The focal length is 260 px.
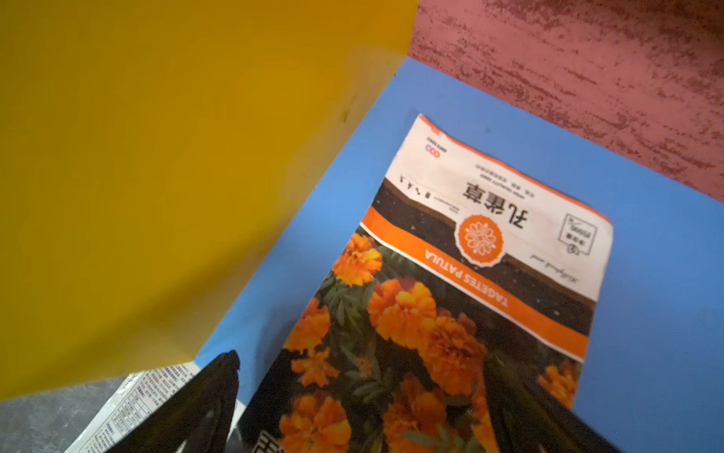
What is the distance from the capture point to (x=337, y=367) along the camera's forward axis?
10.8 cm

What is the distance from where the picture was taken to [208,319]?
10.4cm

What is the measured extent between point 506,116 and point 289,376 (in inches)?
6.83

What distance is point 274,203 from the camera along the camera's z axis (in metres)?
0.107

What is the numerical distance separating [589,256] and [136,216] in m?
0.173

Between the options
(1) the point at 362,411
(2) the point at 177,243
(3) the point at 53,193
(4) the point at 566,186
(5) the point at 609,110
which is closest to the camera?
(3) the point at 53,193

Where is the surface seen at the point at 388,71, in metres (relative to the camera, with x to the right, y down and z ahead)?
(0.015, -0.086, 0.152)

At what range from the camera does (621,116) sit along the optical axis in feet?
0.946

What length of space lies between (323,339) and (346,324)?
11 mm

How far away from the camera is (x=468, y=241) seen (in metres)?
0.126

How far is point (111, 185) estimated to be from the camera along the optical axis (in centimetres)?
4.9

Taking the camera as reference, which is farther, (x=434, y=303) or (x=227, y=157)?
(x=434, y=303)

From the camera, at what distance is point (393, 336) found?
112mm

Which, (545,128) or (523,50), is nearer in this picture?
(545,128)

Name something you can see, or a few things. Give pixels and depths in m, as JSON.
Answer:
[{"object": "yellow side panel", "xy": [152, 174], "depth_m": 0.055}]

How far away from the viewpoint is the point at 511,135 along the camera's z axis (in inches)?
5.95

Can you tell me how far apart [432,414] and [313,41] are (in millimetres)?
132

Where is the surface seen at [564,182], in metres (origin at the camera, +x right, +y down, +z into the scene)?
(0.108, -0.022, 0.140)
